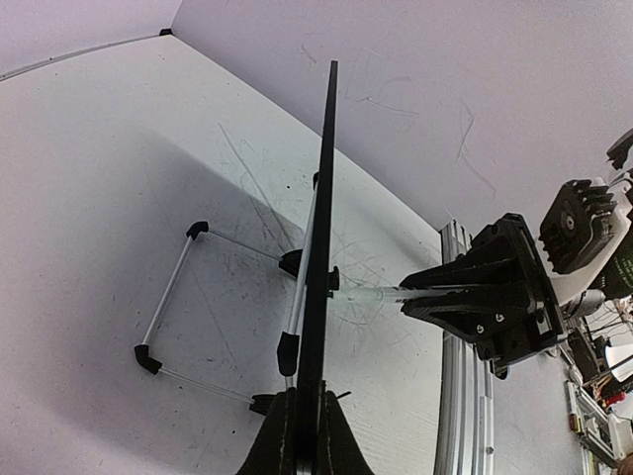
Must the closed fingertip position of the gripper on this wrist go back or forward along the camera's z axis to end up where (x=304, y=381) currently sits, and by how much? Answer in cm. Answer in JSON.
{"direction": "back", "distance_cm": 1.7}

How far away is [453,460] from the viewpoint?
304 mm

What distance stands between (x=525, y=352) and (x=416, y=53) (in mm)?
531

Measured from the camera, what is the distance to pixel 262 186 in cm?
44.0

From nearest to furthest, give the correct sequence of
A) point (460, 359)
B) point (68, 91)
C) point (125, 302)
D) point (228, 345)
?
1. point (125, 302)
2. point (228, 345)
3. point (68, 91)
4. point (460, 359)

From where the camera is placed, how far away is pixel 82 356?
200mm

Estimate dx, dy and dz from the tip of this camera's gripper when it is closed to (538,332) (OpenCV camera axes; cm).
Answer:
(15.3, 1.6, 8.8)

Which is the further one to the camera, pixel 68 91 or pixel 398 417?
pixel 68 91

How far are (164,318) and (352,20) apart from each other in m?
0.568

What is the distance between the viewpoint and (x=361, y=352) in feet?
1.165

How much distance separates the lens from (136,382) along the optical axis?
214mm

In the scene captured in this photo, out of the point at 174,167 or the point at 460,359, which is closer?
the point at 174,167

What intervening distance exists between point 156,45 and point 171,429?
637 millimetres

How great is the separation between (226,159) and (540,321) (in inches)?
15.57

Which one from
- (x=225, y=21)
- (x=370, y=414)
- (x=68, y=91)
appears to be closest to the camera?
(x=370, y=414)

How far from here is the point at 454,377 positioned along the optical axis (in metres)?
0.402

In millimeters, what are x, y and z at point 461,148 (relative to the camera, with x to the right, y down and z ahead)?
(297, -159, 594)

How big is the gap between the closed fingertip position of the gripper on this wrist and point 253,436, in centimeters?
18.7

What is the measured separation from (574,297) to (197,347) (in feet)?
0.945

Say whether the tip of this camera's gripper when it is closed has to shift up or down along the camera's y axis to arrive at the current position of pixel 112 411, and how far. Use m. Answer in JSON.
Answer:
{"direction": "down", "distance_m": 0.077}

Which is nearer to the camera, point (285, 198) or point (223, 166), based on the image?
point (223, 166)

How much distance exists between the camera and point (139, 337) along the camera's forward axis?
0.237 metres

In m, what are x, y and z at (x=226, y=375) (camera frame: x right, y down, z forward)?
(-0.068, 0.120, 0.259)

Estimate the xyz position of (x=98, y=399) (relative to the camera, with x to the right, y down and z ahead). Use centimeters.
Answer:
(-15.0, 12.0, 18.9)

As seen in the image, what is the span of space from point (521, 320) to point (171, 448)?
0.856 ft

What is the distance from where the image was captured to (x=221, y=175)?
41.0 cm

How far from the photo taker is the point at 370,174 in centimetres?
68.0
